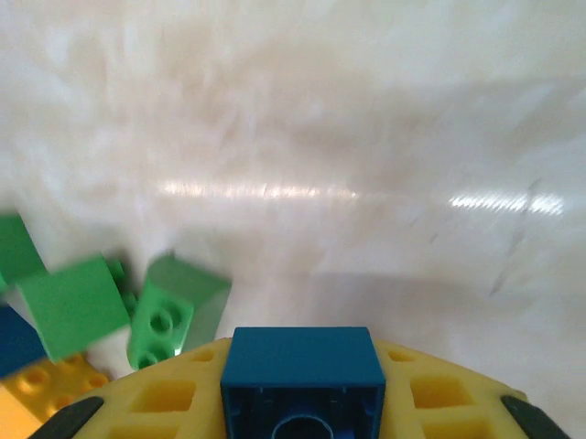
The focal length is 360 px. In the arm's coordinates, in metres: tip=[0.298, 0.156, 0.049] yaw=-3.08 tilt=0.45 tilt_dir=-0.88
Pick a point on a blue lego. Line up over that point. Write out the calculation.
Blue lego: pixel (309, 383)
Where the gripper would land: (295, 359)
Error right in the picture ~ 0.010 m
Error up in the picture ~ 0.008 m, ignoring height (the point only appears below the landing spot because of the viewpoint)
Picture right, in the arm's axes = (cos(yaw), sin(yaw)) = (cos(-3.08), sin(-3.08)) = (-0.998, -0.062)
Picture up, in the arm's axes = (-sin(yaw), cos(yaw)) = (0.062, -0.998)
Move = error right * picture right + error up * picture up = 0.010 * (-0.998, -0.062) + 0.008 * (0.062, -0.998) = (-0.009, -0.009) m
New position = tip + move = (0.298, 0.156) + (-0.009, -0.009) = (0.289, 0.147) m
Length of the move = sqrt((-0.009)**2 + (-0.009)**2) = 0.013 m
Already lined up (within 0.02 m)? 0.013 < 0.02, so yes
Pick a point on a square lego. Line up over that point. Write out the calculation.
Square lego: pixel (76, 305)
Where the gripper would land: (295, 359)
Error right in the picture ~ -0.089 m
Error up in the picture ~ 0.001 m
Picture right, in the arm's axes = (cos(yaw), sin(yaw)) = (cos(-3.08), sin(-3.08)) = (-0.998, -0.062)
Picture up, in the arm's axes = (-sin(yaw), cos(yaw)) = (0.062, -0.998)
Move = error right * picture right + error up * picture up = -0.089 * (-0.998, -0.062) + 0.001 * (0.062, -0.998) = (0.089, 0.005) m
New position = tip + move = (0.298, 0.156) + (0.089, 0.005) = (0.387, 0.161) m
Length of the move = sqrt(0.089**2 + 0.005**2) = 0.089 m
Already lined up (within 0.02 m)? 0.089 >= 0.02, so no
